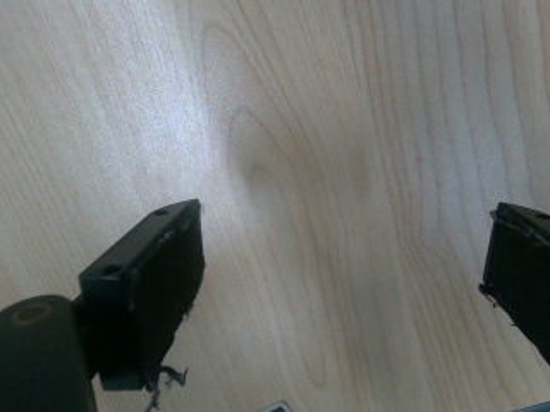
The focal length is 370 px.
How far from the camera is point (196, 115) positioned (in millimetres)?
137

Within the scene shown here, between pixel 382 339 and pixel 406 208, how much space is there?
60 millimetres

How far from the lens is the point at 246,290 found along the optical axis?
0.156m

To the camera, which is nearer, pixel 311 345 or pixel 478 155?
pixel 478 155

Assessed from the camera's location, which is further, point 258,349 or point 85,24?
point 258,349

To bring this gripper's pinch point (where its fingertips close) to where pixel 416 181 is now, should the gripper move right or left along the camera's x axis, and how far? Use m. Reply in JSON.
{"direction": "right", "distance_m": 0.036}

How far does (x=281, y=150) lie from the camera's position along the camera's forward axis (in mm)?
139

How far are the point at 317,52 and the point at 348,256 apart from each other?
0.079 metres

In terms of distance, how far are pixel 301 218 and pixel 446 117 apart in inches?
2.61

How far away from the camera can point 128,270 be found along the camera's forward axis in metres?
0.067

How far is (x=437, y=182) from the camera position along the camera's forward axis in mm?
140

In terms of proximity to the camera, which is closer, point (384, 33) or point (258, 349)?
point (384, 33)

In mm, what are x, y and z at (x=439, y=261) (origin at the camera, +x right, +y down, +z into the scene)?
(68, 23, 149)

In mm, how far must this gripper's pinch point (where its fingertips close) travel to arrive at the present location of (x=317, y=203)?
34

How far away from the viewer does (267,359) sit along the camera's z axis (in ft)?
0.540

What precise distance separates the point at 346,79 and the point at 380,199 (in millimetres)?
47

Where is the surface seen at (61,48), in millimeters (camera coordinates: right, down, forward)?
(-72, -53, 133)

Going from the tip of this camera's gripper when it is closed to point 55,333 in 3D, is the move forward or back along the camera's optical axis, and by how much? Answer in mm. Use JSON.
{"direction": "back", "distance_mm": 51}

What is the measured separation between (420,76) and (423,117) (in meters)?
0.015

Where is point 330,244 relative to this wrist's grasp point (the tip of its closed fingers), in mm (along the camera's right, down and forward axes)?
(4, 9, 37)

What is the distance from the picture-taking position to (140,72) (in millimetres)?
134

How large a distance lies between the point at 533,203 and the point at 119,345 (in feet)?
0.500

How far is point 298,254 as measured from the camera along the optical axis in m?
0.150

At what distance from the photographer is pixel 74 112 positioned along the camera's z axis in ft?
0.454

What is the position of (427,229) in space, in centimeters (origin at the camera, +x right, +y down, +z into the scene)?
(6.1, 0.9, 14.6)
